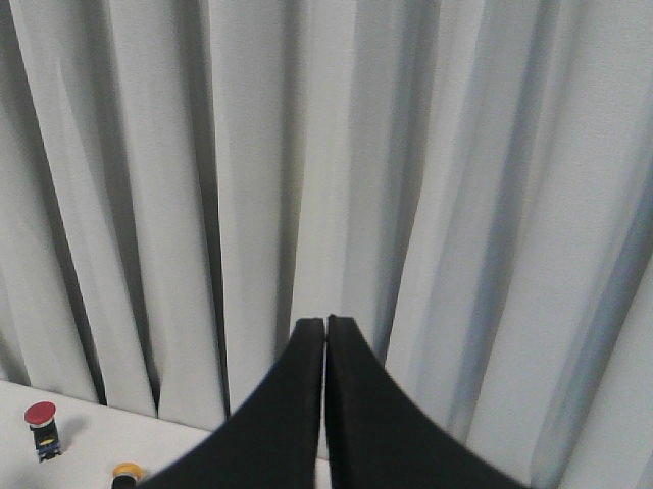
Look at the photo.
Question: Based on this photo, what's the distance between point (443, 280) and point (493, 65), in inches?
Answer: approximately 8.9 in

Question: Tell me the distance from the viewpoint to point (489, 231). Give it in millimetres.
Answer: approximately 540 mm

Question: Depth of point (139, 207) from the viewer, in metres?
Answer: approximately 0.618 m

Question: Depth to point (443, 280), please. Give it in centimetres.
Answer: approximately 55.4 cm

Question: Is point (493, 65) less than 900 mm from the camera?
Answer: yes

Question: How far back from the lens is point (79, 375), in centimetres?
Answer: approximately 79.1 cm

